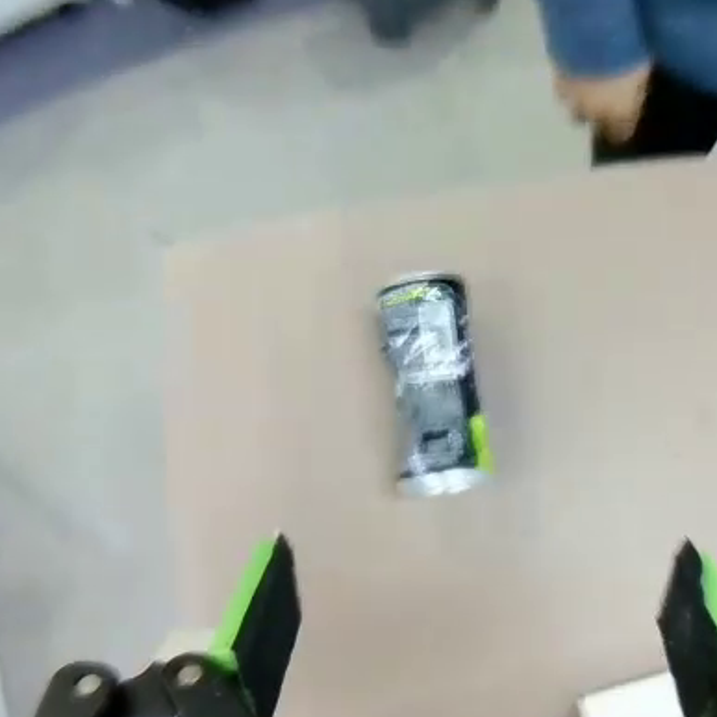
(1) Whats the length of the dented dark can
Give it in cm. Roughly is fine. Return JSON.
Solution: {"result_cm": 12}
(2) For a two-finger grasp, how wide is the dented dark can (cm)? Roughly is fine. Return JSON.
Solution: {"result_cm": 4}
